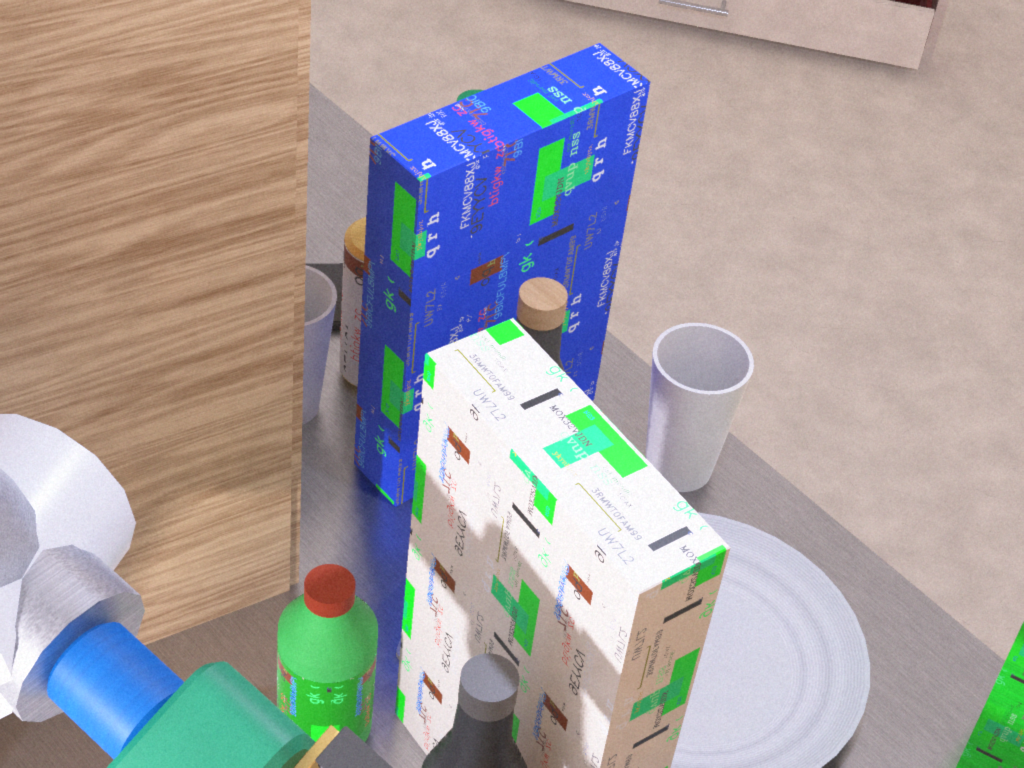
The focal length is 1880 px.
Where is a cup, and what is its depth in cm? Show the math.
Pixel: (689, 413)
Endpoints: (650, 390), (731, 422)
Apparent span = sqrt((731 - 650)**2 + (422 - 390)**2) = 87 px
Real span ~ 6.2 cm
Depth = focal length * real span / apparent span = 1880 * 6.2 / 87 = 134.0 cm
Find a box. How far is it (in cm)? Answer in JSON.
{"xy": [491, 232], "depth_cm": 119.9}
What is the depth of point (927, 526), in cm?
237.0
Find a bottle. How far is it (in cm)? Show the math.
Pixel: (327, 655)
Endpoints: (277, 653), (376, 653)
Apparent span = 376 - 277 = 99 px
Real span ~ 5.9 cm
Depth = focal length * real span / apparent span = 1880 * 5.9 / 99 = 112.0 cm
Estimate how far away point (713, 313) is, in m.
2.615
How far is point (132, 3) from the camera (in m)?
0.886
